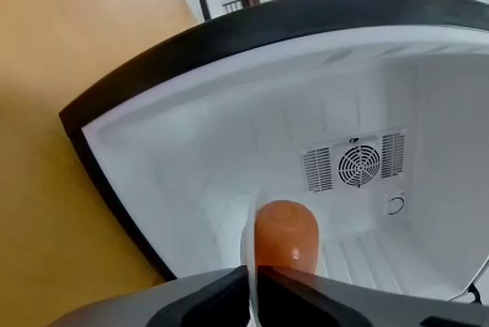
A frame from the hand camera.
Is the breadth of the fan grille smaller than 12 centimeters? yep
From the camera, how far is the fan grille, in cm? 32.4
